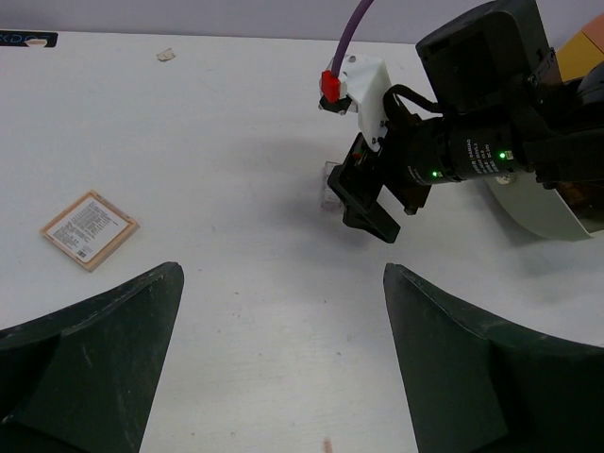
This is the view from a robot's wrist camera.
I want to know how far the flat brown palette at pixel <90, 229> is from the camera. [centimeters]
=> 39.0 centimeters, roughly.
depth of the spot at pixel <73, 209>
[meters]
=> That's 0.399 meters.
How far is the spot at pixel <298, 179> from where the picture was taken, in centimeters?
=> Roughly 47.5 centimeters from the viewpoint.
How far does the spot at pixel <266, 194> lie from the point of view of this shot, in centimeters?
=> The spot at pixel <266, 194> sits about 45.6 centimeters away.
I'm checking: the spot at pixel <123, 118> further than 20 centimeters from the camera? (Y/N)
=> Y.
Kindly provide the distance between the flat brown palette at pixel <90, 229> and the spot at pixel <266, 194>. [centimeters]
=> The distance is about 19.9 centimeters.
